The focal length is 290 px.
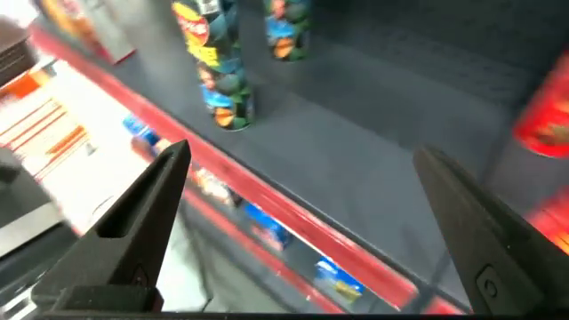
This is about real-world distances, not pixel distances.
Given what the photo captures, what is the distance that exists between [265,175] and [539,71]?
0.419 m

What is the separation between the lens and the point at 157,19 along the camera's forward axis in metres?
0.606

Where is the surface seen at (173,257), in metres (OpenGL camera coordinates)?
(-0.469, -0.418, -1.238)

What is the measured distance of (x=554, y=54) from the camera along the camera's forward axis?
376 millimetres

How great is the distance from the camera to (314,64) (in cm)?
48.3

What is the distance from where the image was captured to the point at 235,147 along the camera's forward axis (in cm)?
39.9

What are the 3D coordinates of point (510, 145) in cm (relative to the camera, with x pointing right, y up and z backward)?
(28.9, 1.8, -36.6)

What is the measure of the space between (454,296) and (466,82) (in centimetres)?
30.4

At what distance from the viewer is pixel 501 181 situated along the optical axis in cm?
34.0

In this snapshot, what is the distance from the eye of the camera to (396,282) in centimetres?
29.7

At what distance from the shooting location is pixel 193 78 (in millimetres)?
484

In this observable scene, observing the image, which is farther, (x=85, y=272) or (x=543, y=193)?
(x=543, y=193)

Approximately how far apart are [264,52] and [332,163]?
0.258 m

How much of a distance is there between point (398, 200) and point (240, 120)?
0.226 m

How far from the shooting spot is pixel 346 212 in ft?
1.097

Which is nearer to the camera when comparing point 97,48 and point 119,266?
point 119,266

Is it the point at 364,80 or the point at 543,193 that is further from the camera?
the point at 364,80

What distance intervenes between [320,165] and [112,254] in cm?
31.6

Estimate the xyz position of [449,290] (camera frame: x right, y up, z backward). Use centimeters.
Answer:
(16.1, -12.7, -28.0)

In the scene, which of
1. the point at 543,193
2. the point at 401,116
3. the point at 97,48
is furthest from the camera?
the point at 97,48

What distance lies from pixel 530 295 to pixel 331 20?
0.551 m

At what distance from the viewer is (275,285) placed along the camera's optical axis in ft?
3.526

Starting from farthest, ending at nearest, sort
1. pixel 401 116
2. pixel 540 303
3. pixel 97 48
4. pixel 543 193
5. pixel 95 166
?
pixel 95 166, pixel 97 48, pixel 401 116, pixel 543 193, pixel 540 303
